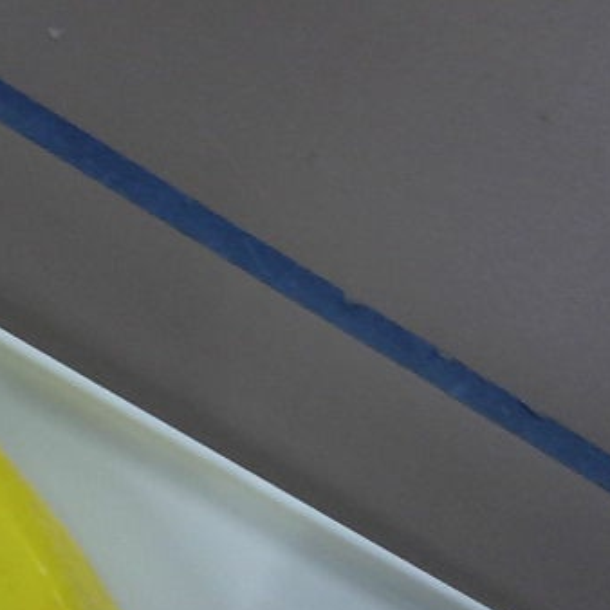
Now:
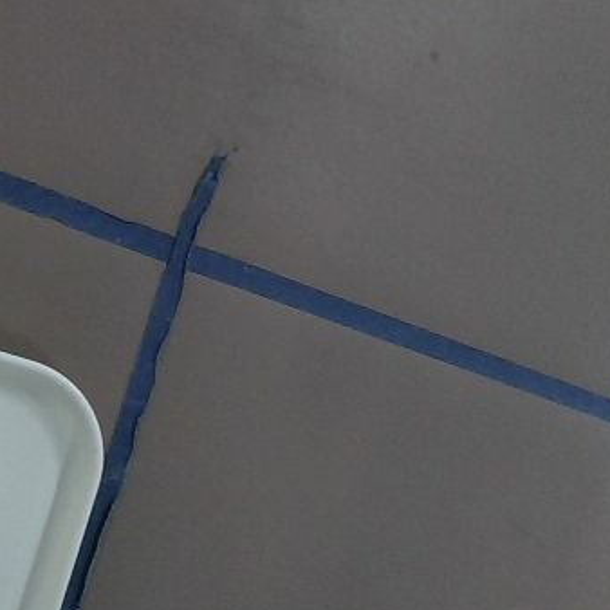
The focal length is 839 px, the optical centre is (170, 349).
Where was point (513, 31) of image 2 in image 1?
out of view
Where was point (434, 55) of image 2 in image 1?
out of view
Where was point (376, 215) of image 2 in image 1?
out of view
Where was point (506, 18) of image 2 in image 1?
out of view
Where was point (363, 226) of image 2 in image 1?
out of view
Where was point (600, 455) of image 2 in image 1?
out of view
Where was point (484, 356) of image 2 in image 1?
out of view
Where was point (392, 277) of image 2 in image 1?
out of view
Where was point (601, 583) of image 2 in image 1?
out of view
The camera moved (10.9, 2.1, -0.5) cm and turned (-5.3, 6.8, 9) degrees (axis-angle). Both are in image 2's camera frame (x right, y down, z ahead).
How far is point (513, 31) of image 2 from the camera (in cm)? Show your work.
Same point in image 1: out of view, so can't triangulate
Depth ≈ 34.9 cm
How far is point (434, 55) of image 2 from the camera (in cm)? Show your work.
Same point in image 1: out of view, so can't triangulate
Depth ≈ 33.6 cm
